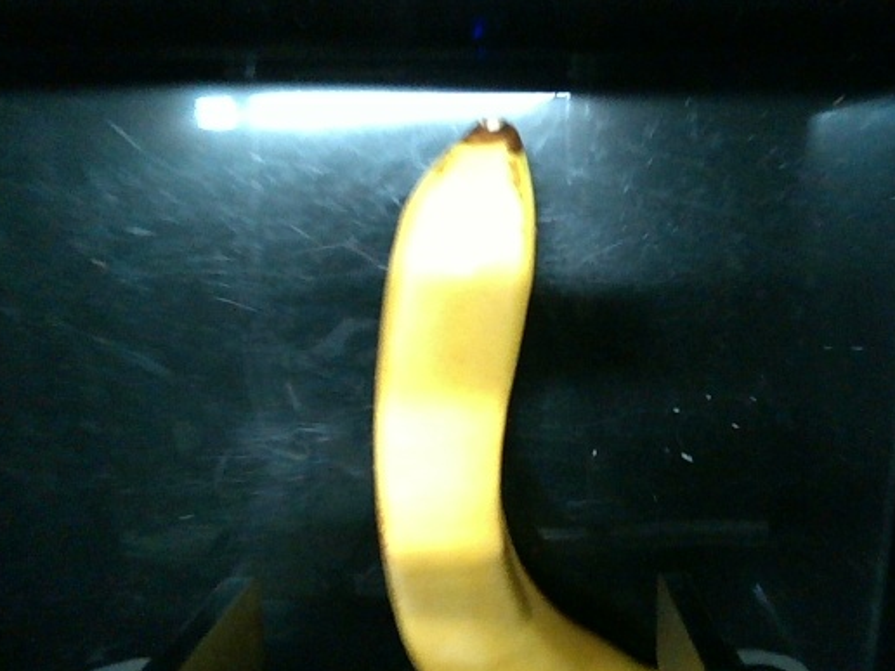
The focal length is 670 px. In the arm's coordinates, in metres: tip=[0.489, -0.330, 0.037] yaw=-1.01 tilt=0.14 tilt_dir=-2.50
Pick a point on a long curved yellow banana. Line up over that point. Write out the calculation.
Long curved yellow banana: at (451, 469)
Spot straight below the gripper: (464, 574)
Gap right in the picture ≈ -0.002 m
Gap up in the picture ≈ 0.029 m
Picture right, in the arm's axes = (cos(yaw), sin(yaw)) = (cos(-1.01), sin(-1.01)) = (0.532, -0.847)
Picture up, in the arm's axes = (-sin(yaw), cos(yaw)) = (0.847, 0.532)
Move = gap right × picture right + gap up × picture up = -0.002 × (0.532, -0.847) + 0.029 × (0.847, 0.532) = (0.023, 0.017) m
New position = tip + move = (0.489, -0.330) + (0.023, 0.017) = (0.512, -0.313) m
Distance to move = √(0.023² + 0.017²) = 0.029 m
Lined up before moving (within 0.02 m)? 0.029 ≥ 0.02, so no
